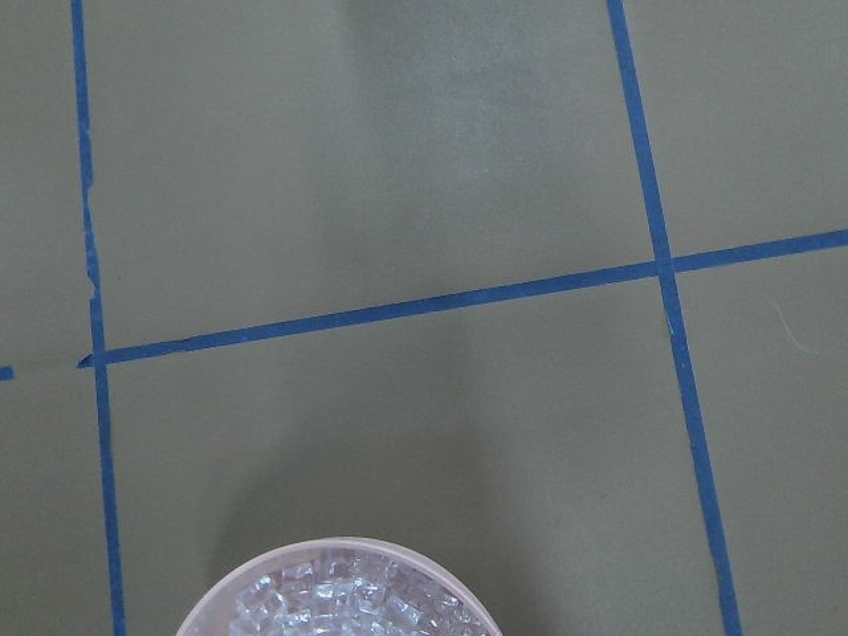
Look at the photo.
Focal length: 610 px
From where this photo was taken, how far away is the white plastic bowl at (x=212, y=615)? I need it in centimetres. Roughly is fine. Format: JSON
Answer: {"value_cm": 34}
